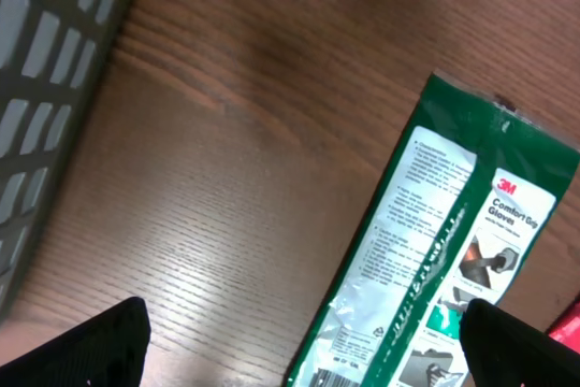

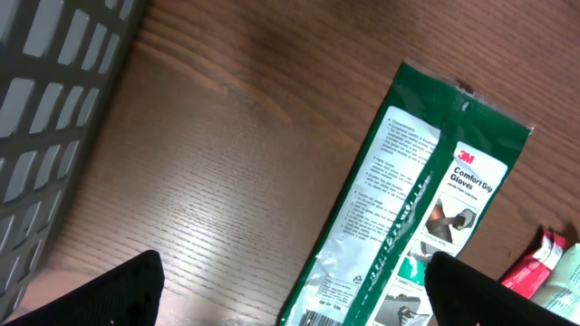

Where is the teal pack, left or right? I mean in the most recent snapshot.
right
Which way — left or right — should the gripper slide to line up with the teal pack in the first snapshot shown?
right
